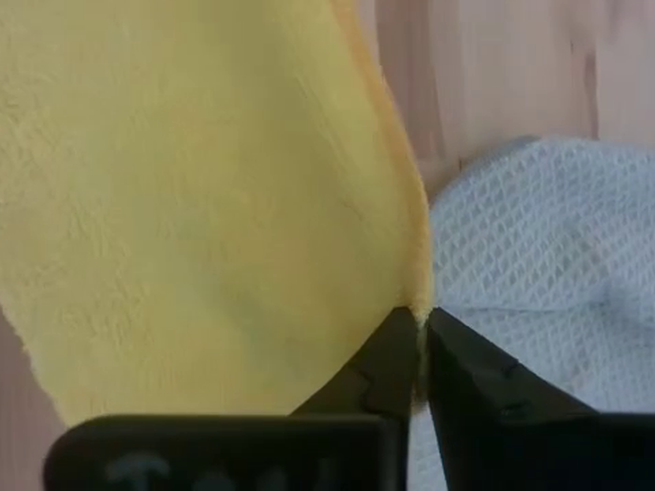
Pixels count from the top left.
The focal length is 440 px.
Can you tell me how I should move the hand, sideways, vertically and forward or back, to get to the soft yellow microfiber towel at x=179, y=191?
A: left 3.1 in; up 0.8 in; forward 2.1 in
B: left 3.1 in; down 0.8 in; forward 2.1 in
C: right 3.1 in; up 0.8 in; forward 2.1 in
D: right 3.1 in; down 0.8 in; forward 2.1 in
Answer: A
Which way to the light grey towel at x=605, y=253 from the tool tip, left or right?
A: left
B: right
Answer: B
Question for the scene: gripper goes 3 in ahead in its facing direction — is the light grey towel at x=605, y=253 still beyond it?
A: Yes
B: No
Answer: A
